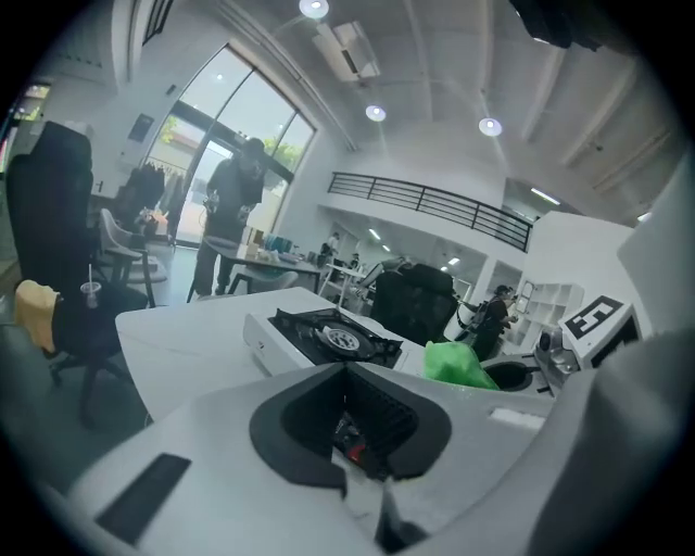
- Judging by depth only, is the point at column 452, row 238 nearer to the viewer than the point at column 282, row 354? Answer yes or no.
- no
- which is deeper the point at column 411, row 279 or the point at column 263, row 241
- The point at column 263, row 241, I'd say.
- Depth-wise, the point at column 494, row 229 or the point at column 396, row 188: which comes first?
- I'd say the point at column 494, row 229.
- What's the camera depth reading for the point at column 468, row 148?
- Its depth is about 3.23 meters.
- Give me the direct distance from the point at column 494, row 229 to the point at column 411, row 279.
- Around 3.89 meters.
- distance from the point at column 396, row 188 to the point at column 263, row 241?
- Roughly 3.78 meters.
